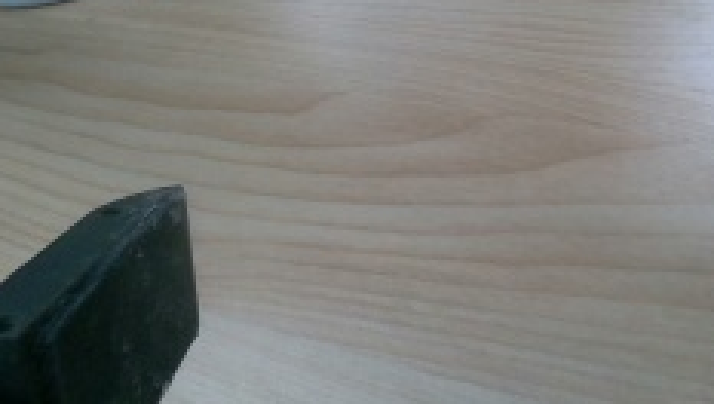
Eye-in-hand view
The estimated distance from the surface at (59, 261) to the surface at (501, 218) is 4.7 inches.
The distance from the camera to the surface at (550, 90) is 7.9 inches.
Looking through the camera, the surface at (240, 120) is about 8.8 inches away.
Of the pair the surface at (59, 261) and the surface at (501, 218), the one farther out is the surface at (501, 218).
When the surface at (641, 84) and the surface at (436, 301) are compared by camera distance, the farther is the surface at (641, 84).
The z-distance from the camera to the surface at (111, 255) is 3.1 inches.
